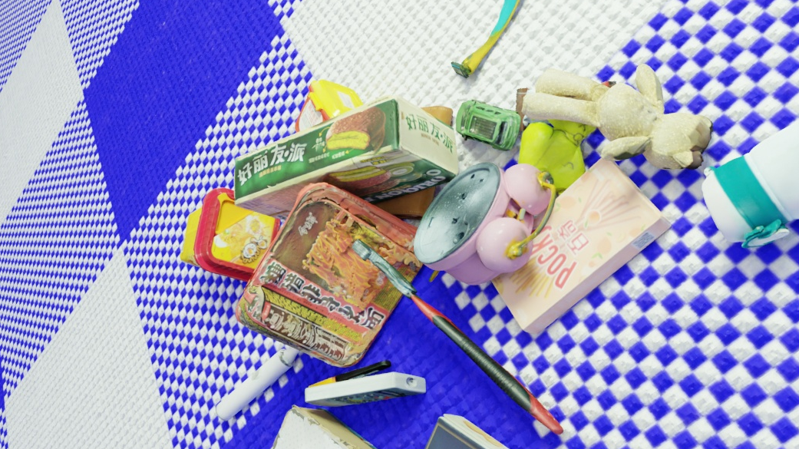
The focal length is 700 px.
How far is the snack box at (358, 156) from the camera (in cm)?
78.5
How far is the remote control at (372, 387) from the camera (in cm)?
76.8
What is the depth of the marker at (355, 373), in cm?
81.2
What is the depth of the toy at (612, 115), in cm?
60.7
